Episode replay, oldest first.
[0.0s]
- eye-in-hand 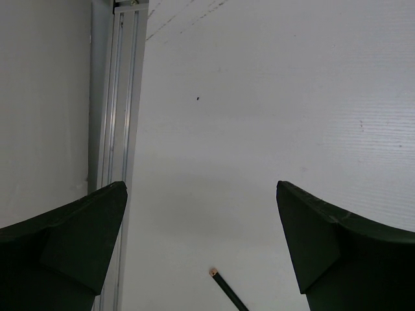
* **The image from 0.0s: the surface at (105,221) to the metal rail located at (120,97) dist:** 0.344 meters
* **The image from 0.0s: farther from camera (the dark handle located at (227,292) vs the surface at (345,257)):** the dark handle located at (227,292)
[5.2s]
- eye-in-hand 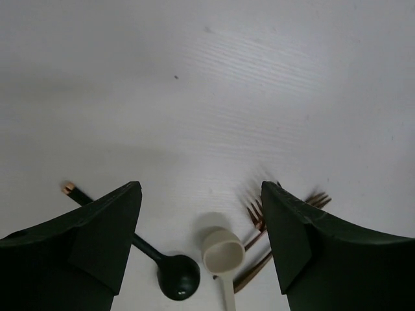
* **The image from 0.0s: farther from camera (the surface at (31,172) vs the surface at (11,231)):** the surface at (31,172)
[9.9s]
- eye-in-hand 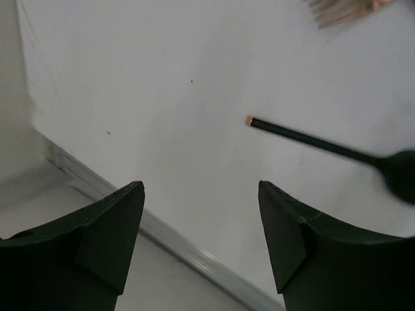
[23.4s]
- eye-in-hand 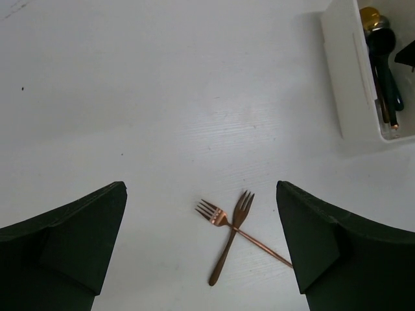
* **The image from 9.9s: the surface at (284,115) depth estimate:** 0.244 meters
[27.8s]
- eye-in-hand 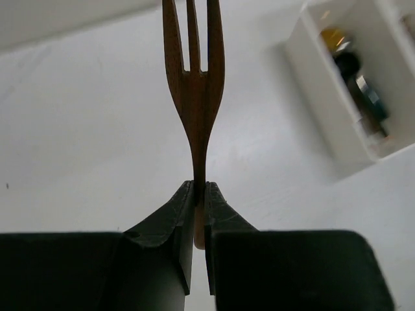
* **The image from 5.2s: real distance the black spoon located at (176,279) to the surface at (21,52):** 0.246 meters
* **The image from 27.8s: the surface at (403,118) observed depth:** 0.439 meters
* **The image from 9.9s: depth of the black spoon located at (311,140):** 0.238 meters
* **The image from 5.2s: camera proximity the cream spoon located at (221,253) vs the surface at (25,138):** the surface at (25,138)
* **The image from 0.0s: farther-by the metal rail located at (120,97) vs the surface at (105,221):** 0.302 meters
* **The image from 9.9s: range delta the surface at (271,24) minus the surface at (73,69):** -0.169 meters
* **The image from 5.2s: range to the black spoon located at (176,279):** 0.263 meters
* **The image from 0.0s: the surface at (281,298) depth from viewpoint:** 0.320 meters
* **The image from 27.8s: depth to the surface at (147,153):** 0.413 meters
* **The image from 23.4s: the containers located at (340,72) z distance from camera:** 0.434 meters
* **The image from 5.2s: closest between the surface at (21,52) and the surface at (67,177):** the surface at (21,52)
